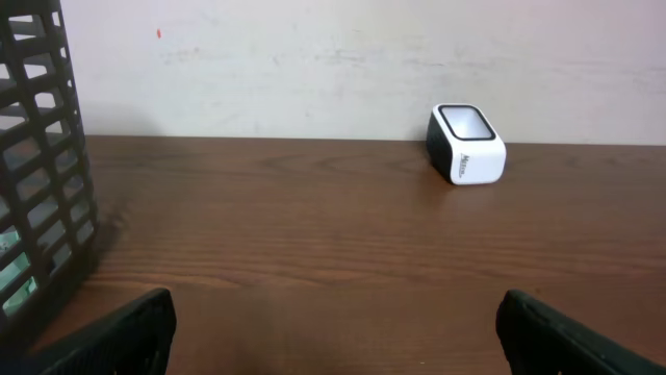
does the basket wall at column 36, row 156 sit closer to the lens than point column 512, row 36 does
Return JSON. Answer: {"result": true}
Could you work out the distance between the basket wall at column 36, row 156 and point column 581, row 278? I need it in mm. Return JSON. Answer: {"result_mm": 490}
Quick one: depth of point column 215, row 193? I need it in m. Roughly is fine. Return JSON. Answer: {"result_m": 0.45}
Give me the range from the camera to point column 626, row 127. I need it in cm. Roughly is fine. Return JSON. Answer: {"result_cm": 68}
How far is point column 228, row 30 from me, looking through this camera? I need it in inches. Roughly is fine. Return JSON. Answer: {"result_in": 20}
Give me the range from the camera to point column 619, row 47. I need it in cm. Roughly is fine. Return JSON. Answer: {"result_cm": 59}
